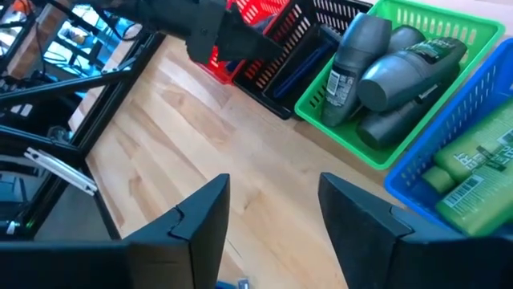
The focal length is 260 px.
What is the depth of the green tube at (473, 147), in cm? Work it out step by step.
Real size ≈ 2.8 cm
Endpoints: (463, 133), (485, 162)
Size in pixels = sqrt((485 - 463)^2 + (162 - 133)^2) = 36 px
Depth = focal length * real size / size in pixels = 260 * 2.8 / 36 = 20.2 cm
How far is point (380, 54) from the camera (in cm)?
23.2
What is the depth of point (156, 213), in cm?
42.1
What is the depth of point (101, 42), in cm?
224.2
